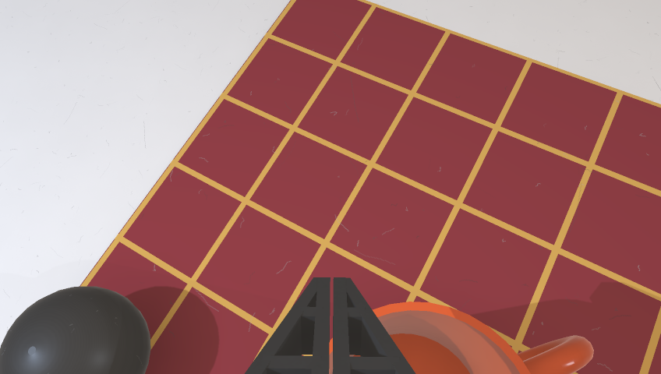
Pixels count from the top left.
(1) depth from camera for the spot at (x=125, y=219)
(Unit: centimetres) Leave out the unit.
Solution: 29.3
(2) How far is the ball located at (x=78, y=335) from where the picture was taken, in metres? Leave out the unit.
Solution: 0.204
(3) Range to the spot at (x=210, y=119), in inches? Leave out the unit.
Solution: 12.4
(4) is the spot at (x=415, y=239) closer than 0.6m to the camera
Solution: Yes.
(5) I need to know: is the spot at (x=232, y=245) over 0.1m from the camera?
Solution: Yes.
